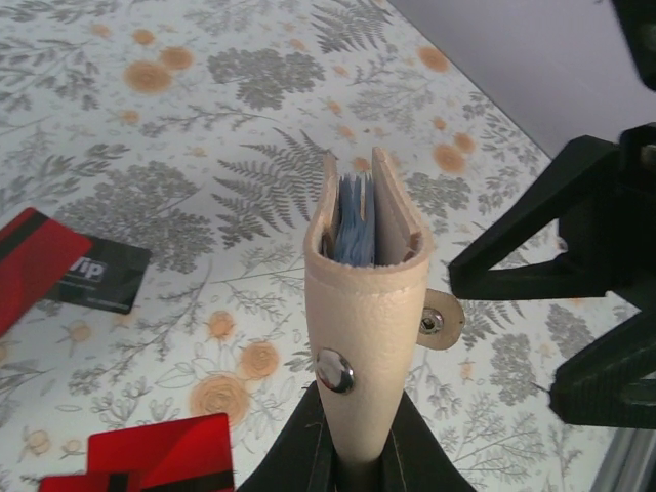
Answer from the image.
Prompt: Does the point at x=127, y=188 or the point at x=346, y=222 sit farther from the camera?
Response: the point at x=127, y=188

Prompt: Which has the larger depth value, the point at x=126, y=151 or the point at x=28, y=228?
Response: the point at x=126, y=151

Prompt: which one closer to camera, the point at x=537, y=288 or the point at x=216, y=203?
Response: the point at x=537, y=288

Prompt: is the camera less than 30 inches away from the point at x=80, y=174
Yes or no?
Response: yes

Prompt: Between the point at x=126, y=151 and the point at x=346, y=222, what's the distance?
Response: around 13.9 inches

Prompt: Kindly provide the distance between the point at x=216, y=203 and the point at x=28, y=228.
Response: around 5.4 inches

